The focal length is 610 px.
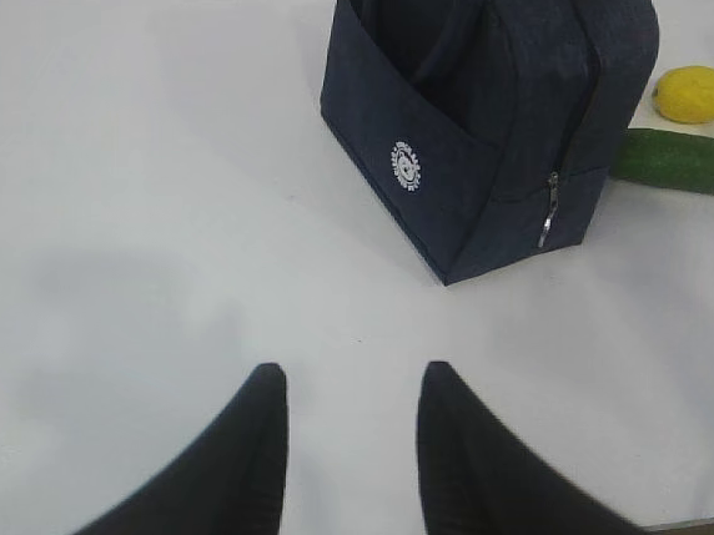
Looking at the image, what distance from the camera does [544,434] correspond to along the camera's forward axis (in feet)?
1.215

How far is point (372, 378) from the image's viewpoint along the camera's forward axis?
1.251 feet

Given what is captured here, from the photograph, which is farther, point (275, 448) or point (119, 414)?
point (119, 414)

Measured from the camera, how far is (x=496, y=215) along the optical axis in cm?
37.0

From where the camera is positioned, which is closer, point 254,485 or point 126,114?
point 254,485

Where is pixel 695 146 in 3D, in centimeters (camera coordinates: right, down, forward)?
(26.2, -9.4, 48.4)

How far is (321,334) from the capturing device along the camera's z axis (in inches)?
15.62

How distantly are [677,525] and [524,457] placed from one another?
1.061 feet

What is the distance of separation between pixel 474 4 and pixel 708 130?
36.5cm

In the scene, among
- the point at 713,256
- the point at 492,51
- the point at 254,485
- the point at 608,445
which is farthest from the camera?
the point at 713,256

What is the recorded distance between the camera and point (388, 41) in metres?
0.382

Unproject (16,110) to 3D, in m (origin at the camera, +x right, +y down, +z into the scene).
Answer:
(-0.284, -0.131, 0.506)

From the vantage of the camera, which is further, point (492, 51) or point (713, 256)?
point (713, 256)

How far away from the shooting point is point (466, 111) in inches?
13.19

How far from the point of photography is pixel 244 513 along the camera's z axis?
7.7cm

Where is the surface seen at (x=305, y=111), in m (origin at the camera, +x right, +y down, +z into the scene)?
(-0.045, -0.135, 0.527)

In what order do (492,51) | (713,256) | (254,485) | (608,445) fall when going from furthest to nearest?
(713,256), (608,445), (492,51), (254,485)

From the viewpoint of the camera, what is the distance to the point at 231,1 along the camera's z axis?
0.622 metres

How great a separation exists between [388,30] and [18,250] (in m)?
0.290

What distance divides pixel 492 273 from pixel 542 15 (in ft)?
0.618

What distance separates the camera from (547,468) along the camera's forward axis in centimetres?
8.5

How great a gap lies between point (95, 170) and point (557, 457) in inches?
15.05

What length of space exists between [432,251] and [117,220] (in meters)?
0.227
